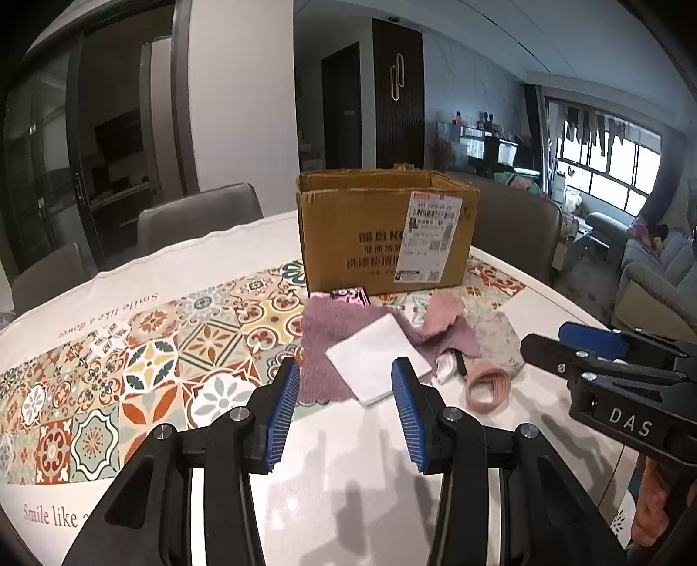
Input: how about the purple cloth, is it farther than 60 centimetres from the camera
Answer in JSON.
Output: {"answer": false}
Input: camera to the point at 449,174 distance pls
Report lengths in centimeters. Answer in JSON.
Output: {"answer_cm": 61.9}
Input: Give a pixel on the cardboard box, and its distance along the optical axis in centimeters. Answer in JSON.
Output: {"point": [375, 227], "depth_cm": 30.8}
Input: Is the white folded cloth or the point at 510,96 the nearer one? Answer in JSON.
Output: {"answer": "white folded cloth"}
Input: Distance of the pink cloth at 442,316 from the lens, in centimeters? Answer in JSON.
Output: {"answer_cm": 27.3}
